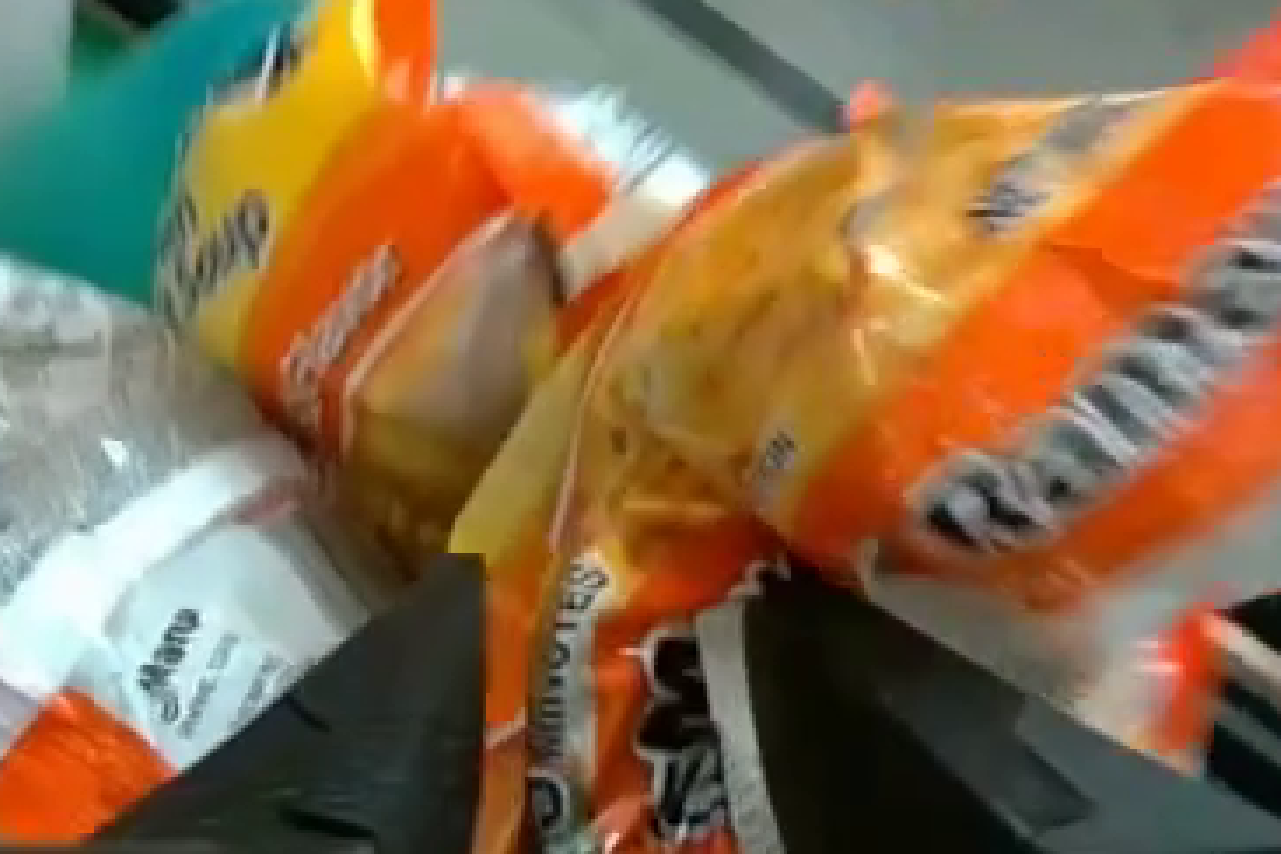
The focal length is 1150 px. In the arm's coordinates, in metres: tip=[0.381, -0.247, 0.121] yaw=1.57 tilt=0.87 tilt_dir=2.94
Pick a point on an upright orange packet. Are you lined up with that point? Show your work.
Upright orange packet: pixel (610, 670)
Spot straight below the gripper: (644, 622)
Offset right in the picture ≈ -0.007 m
Offset up in the picture ≈ -0.008 m
Picture right, in the arm's axes = (cos(yaw), sin(yaw)) = (cos(1.57), sin(1.57)) = (0.001, 1.000)
Picture up, in the arm's axes = (-sin(yaw), cos(yaw)) = (-1.000, 0.001)
Move = offset right · picture right + offset up · picture up = -0.007 · (0.001, 1.000) + (-0.008) · (-1.000, 0.001) = (0.008, -0.007) m
Goal = tip + move = (0.381, -0.247) + (0.008, -0.007) = (0.389, -0.254) m
Length of the move = √(0.008² + (-0.007)²) = 0.011 m
Lined up (within 0.02 m)? 0.011 < 0.02, so yes
